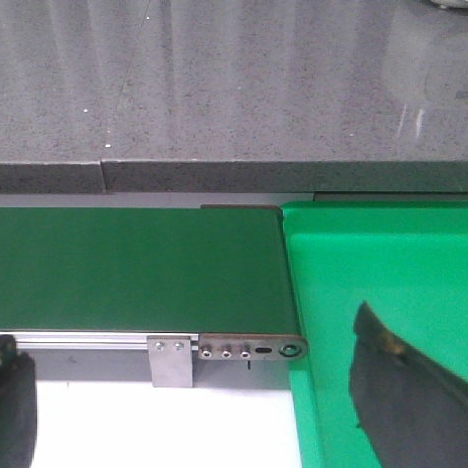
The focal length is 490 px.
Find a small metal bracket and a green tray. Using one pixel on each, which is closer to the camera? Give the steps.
Small metal bracket: at (169, 352), depth ≈ 38.2 cm
Green tray: at (425, 262), depth ≈ 51.4 cm
Comparison: 38.2 < 51.4
Closer to the camera: small metal bracket
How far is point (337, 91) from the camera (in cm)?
60.7
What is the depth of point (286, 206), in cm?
53.8
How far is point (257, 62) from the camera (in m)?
0.677
